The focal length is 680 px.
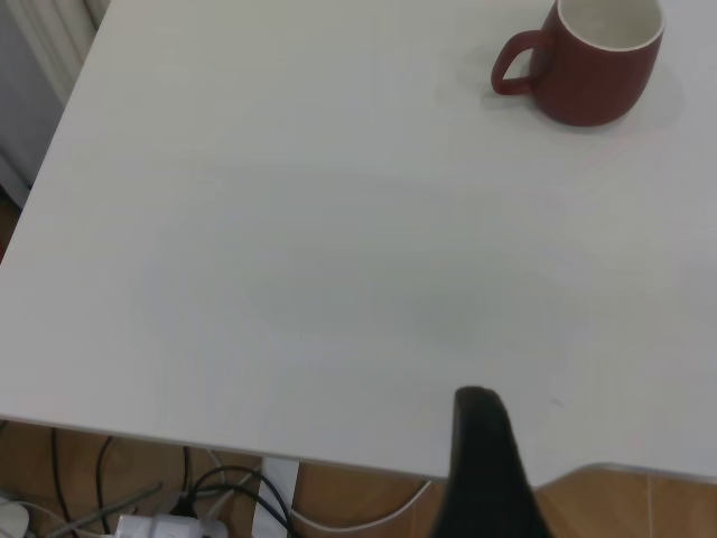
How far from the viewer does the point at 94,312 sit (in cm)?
50.3

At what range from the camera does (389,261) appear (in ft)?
1.69

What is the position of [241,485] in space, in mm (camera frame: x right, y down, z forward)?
(-246, 413, 1364)

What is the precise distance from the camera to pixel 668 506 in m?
1.29

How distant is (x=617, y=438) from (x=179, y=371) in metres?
0.30

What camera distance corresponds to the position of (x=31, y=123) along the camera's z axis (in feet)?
3.28

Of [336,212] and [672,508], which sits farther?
[672,508]

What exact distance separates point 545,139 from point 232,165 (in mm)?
255

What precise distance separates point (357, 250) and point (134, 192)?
18.6 centimetres

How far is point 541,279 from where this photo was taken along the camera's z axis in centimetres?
50.5

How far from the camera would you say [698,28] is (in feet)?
2.00

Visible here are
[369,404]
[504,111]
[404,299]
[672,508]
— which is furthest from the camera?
[672,508]

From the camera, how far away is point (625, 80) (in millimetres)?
506

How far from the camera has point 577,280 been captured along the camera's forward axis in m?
0.50

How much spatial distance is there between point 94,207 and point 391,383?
27.3cm

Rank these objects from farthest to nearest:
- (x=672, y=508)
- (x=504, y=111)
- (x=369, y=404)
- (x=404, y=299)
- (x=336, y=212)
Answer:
1. (x=672, y=508)
2. (x=504, y=111)
3. (x=336, y=212)
4. (x=404, y=299)
5. (x=369, y=404)

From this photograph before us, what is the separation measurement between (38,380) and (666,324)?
0.44m

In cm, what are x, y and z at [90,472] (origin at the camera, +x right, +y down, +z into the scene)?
(-57.4, 40.7, 144.2)

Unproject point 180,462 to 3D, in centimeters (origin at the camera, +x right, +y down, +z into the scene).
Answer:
(-38.5, 38.5, 143.6)

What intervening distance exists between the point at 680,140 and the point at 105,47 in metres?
0.50

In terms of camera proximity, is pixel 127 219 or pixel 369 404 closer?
pixel 369 404

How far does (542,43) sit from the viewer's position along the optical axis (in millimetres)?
515
